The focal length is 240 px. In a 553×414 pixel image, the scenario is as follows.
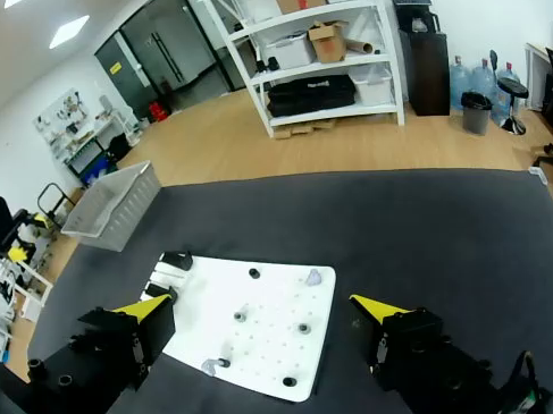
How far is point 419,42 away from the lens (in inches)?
45.67

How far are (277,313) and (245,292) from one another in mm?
55

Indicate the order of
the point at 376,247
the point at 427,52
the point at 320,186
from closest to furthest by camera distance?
the point at 376,247
the point at 320,186
the point at 427,52

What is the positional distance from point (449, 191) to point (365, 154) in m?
1.320

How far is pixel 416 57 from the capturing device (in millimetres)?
1266

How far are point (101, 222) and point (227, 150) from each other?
169.7 cm

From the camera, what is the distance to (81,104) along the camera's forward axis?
2.874 metres

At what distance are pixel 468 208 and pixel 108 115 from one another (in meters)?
4.918

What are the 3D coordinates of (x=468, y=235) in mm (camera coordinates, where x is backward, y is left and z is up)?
(-232, -244, -33)

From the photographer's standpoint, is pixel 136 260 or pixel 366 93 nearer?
pixel 136 260

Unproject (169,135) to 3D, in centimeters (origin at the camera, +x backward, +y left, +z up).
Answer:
(-326.7, 159.7, 109.4)

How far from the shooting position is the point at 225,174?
75.99 inches

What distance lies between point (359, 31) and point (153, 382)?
7.339 feet

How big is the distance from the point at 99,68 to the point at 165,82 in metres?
1.510

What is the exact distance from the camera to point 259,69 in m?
1.728

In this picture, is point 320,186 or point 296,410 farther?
point 320,186

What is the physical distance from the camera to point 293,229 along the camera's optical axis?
0.341 meters

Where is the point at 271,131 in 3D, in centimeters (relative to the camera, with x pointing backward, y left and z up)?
(-206.6, 3.8, 67.7)

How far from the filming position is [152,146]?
326.1 centimetres

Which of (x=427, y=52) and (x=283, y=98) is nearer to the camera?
(x=427, y=52)

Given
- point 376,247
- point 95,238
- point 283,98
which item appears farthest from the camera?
point 283,98

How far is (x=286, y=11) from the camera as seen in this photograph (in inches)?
47.61

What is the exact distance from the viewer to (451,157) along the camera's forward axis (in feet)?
4.040
